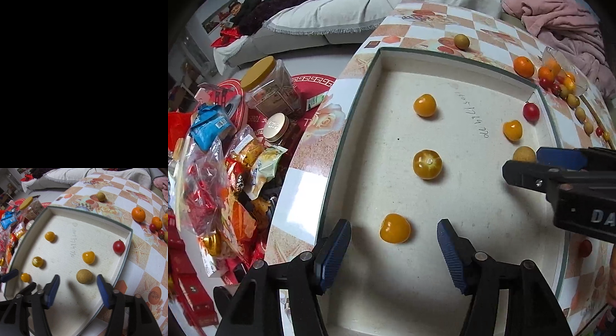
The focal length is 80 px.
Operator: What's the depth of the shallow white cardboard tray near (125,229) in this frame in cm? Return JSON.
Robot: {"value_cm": 12.9}
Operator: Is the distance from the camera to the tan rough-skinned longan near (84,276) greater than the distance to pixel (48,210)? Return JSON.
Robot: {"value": false}
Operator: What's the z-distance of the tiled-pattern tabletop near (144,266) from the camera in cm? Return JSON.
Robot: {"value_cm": 12.9}
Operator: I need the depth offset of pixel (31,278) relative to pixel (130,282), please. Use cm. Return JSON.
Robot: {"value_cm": 2.3}
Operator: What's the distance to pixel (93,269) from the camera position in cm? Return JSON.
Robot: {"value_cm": 13.9}
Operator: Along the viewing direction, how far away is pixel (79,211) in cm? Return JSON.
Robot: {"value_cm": 15.0}
